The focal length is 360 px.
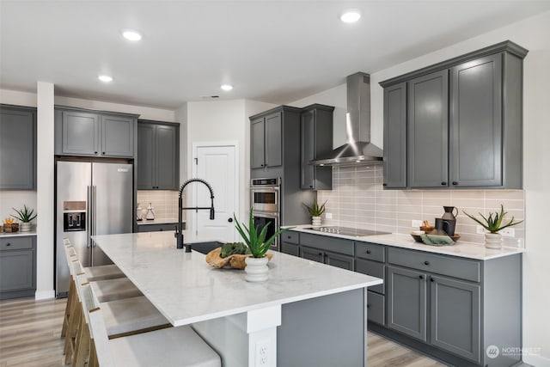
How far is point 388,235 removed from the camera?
3.73m

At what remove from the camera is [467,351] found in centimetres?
265

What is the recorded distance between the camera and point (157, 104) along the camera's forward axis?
5781mm

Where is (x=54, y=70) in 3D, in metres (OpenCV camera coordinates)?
(-2.53, -1.30, 4.09)

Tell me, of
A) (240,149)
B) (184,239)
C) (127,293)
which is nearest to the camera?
(127,293)

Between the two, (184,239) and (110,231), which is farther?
(110,231)

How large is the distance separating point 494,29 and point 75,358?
403cm

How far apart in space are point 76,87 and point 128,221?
1.93 metres

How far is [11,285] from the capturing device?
4.40 metres

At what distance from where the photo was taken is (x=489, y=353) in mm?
2604

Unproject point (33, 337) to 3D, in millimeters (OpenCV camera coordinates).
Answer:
(-2242, 1426, 3305)

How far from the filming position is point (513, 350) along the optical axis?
280cm

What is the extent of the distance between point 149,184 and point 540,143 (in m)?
4.99

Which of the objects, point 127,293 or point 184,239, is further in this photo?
point 184,239

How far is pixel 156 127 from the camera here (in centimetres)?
577

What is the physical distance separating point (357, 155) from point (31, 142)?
4.20 metres

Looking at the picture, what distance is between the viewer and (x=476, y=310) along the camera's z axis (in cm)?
259

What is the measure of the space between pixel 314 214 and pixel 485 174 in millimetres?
2376

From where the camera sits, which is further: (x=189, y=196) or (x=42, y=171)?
(x=189, y=196)

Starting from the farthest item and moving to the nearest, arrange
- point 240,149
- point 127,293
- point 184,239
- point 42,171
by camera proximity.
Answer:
point 240,149, point 42,171, point 184,239, point 127,293

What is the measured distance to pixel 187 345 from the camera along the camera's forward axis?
175cm

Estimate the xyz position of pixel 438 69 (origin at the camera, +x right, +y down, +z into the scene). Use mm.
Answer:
(1436, -1002, 3127)

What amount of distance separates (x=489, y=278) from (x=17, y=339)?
4027 millimetres
